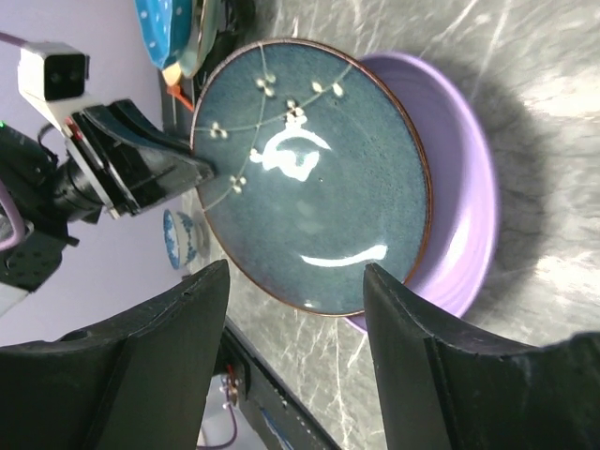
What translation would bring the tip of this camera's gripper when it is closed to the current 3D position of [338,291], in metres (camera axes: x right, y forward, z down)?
(0.030, 0.132, 0.033)

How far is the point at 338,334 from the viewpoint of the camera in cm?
36.2

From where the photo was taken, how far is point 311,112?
0.249 metres

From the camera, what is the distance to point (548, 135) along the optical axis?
7.12 inches

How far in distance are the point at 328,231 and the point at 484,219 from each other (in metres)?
0.109

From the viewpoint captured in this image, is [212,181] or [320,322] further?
[320,322]

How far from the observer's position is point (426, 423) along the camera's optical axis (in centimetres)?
6.9

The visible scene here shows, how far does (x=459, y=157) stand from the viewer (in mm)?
215

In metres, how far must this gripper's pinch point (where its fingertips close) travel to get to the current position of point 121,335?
0.082

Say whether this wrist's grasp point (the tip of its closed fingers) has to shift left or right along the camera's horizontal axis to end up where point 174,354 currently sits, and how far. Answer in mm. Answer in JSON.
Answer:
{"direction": "left", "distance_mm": 27}

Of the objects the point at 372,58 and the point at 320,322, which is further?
the point at 320,322

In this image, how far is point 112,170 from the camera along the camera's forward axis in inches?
12.66

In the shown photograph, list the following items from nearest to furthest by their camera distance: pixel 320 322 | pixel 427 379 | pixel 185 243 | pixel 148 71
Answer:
pixel 427 379
pixel 320 322
pixel 185 243
pixel 148 71

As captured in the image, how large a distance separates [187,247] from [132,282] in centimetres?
26.3

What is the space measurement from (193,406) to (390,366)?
0.186 feet

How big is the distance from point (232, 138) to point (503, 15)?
203mm

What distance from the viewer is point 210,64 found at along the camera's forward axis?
0.453m

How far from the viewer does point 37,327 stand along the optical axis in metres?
0.765

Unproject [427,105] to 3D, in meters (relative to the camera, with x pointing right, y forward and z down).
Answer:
(0.075, 0.229, -0.073)

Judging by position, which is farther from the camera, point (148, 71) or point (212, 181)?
point (148, 71)

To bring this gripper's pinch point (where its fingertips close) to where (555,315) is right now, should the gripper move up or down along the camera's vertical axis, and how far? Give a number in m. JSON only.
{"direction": "down", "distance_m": 0.030}

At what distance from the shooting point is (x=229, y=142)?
12.02 inches

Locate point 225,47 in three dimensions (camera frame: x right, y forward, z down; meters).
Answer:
(-0.100, 0.452, -0.217)

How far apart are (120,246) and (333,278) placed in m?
0.689

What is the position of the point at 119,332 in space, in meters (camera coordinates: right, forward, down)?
(-0.039, 0.076, 0.023)

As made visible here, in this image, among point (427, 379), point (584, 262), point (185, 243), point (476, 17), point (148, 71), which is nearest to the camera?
point (427, 379)

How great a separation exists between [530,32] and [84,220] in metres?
0.421
